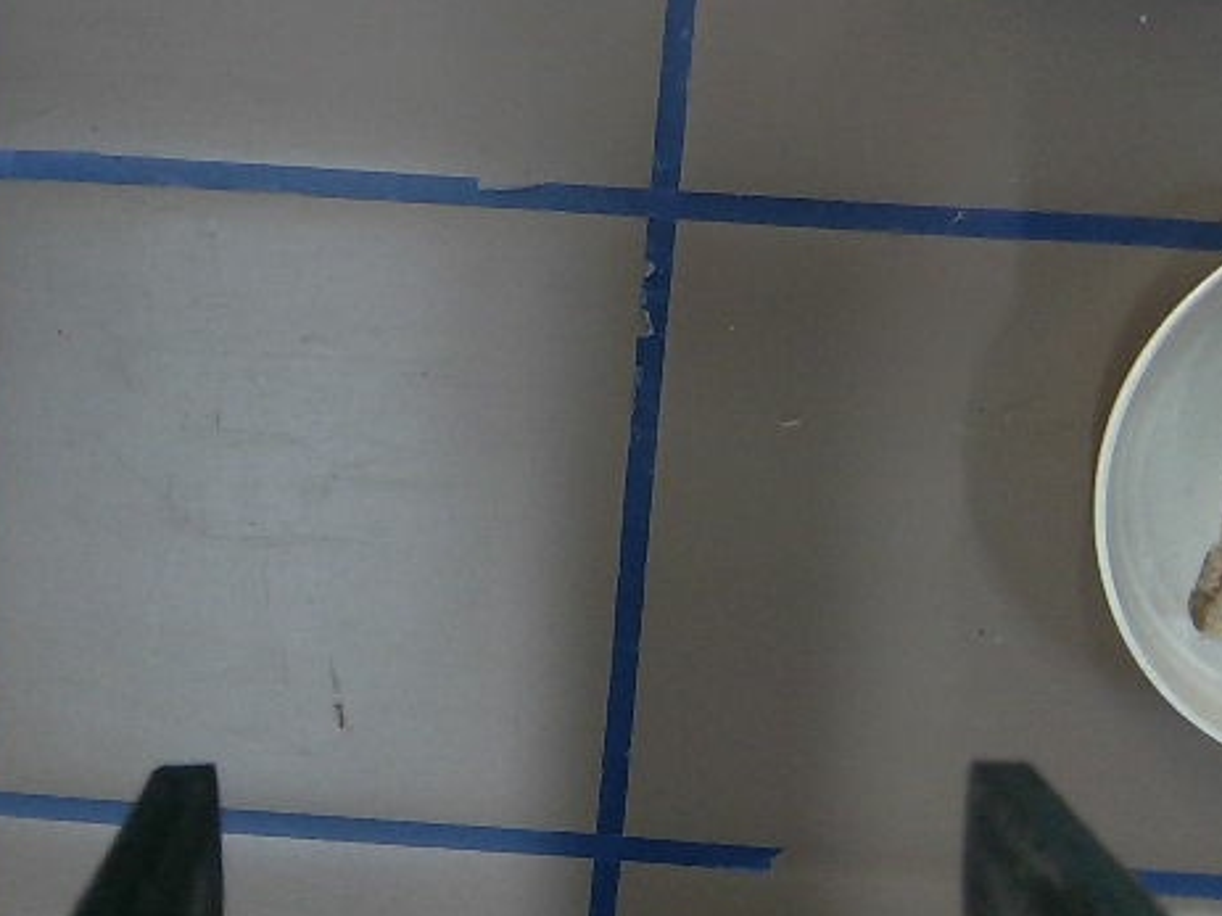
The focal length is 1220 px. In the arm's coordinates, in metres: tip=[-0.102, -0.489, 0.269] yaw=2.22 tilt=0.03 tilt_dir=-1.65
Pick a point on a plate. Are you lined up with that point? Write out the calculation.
Plate: at (1154, 510)
Where the gripper would land: (544, 443)
Gap right in the picture ≈ 0.211 m
Gap up in the picture ≈ -0.026 m
Picture right, in the arm's axes = (cos(yaw), sin(yaw)) = (cos(2.22), sin(2.22)) = (-0.605, 0.797)
Picture up, in the arm's axes = (-sin(yaw), cos(yaw)) = (-0.797, -0.605)
Move = gap right * picture right + gap up * picture up = 0.211 * (-0.605, 0.797) + (-0.026) * (-0.797, -0.605) = (-0.107, 0.184) m
Target = tip + move = (-0.102, -0.489) + (-0.107, 0.184) = (-0.209, -0.305) m
Length of the move = sqrt((-0.107)^2 + 0.184^2) = 0.213 m
Lined up (within 0.02 m)? 0.213 >= 0.02, so no
